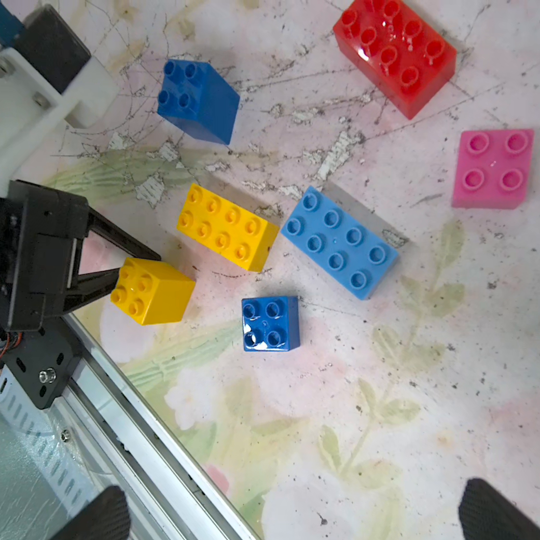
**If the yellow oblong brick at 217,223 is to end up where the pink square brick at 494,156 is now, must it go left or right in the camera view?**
right

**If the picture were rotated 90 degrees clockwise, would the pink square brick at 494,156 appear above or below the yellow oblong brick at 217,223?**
below

